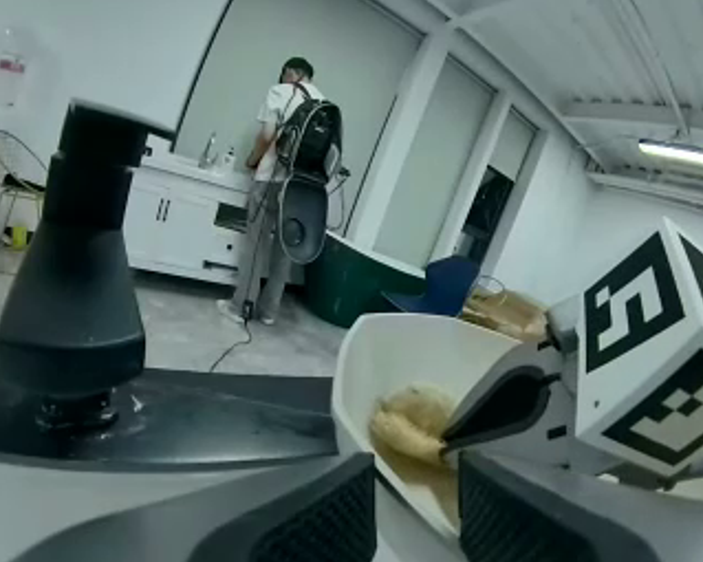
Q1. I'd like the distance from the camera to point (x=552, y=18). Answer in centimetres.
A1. I'd say 193.7 centimetres.

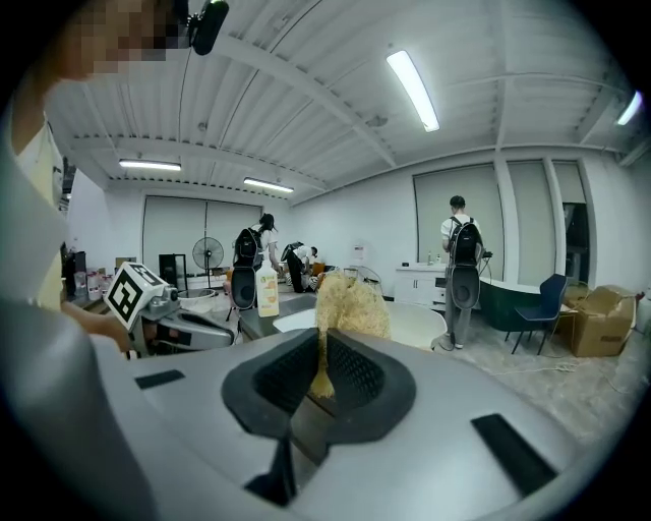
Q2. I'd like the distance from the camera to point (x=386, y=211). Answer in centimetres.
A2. I'd say 307.0 centimetres.

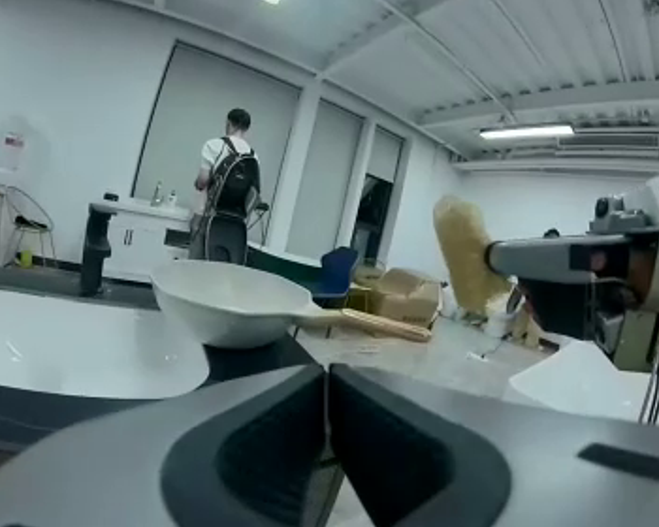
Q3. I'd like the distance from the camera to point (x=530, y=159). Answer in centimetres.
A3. I'd say 344.4 centimetres.

